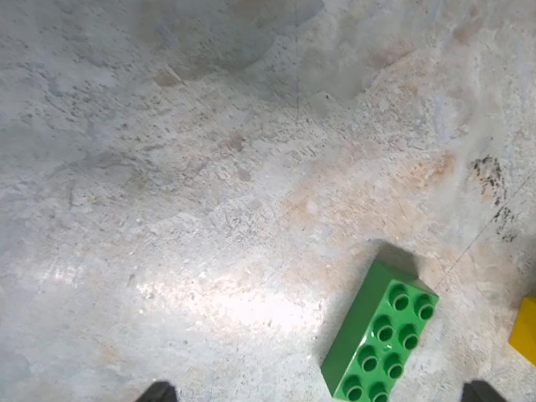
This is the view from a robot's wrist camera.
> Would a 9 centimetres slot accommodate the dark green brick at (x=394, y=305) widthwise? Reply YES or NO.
YES.
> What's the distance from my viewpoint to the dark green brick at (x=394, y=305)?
17.0 centimetres.
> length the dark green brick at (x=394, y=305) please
6.6 centimetres.
